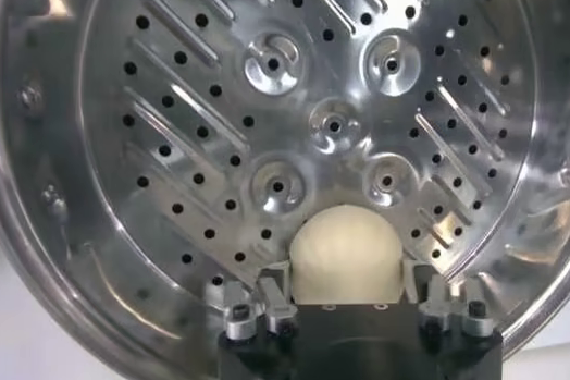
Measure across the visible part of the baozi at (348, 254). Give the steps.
Physical size ~ 7.5 cm
Endpoints: (289, 254), (403, 254)
Apparent size = 403 - 289 = 114 px
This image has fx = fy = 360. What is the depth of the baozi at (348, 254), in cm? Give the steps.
Distance = focal length * physical size / apparent size = 360 * 7.5 / 114 = 23.7 cm
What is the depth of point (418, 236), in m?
0.269
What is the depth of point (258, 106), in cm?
21.5
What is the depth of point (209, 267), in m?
0.251
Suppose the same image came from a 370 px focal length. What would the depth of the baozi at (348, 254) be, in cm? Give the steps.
Distance = focal length * physical size / apparent size = 370 * 7.5 / 114 = 24.3 cm
